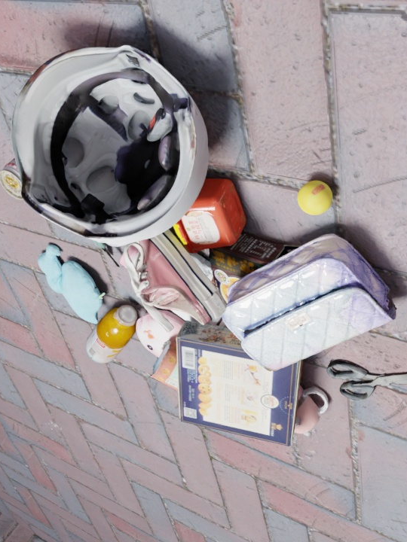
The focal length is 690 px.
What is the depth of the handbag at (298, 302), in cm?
87.8
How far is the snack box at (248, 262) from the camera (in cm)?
96.1
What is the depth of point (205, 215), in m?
0.87
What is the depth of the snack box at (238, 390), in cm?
104.6
